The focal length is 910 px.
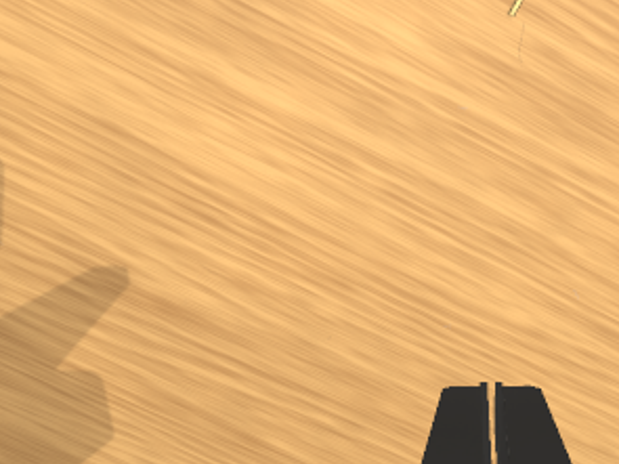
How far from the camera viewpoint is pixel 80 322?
0.46m

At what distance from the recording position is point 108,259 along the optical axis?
438 millimetres

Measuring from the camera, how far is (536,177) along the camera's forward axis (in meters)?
0.39

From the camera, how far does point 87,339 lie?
1.504 feet

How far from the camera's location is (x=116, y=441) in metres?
0.48

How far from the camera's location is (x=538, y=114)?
1.242 ft
